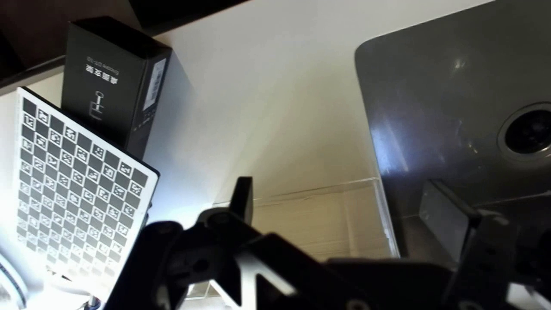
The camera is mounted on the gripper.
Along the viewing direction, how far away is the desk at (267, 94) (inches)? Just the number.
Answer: 16
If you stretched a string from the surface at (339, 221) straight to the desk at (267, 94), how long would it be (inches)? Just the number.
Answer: 7
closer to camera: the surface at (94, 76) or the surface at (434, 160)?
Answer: surface at (94, 76)
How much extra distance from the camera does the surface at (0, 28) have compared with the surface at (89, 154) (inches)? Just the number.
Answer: 36
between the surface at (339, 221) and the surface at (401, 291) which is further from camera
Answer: surface at (339, 221)
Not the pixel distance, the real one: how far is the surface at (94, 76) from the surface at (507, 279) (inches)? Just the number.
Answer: 15
